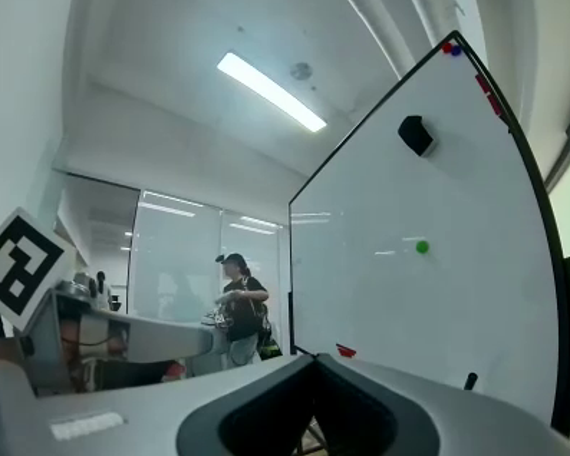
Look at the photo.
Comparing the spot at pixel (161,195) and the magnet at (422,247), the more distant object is the spot at pixel (161,195).
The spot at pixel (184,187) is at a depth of 285 cm.
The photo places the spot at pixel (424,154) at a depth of 43 cm.
